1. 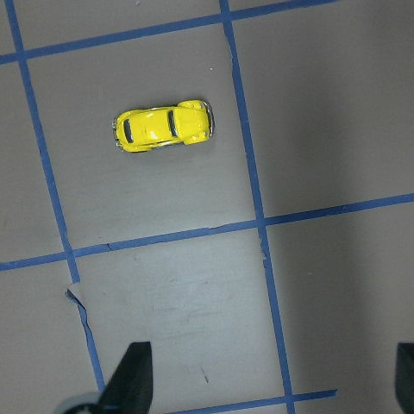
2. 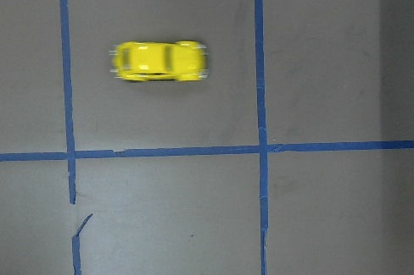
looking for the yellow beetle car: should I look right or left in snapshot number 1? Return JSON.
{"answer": "left"}
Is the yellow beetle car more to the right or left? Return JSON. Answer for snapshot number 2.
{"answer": "left"}
